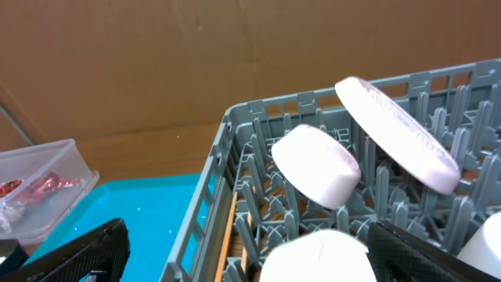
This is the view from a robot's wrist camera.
Relative to the gripper, the teal tray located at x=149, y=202 is on the left.
The approach depth from the fingertips to the teal tray is about 30.5 cm.
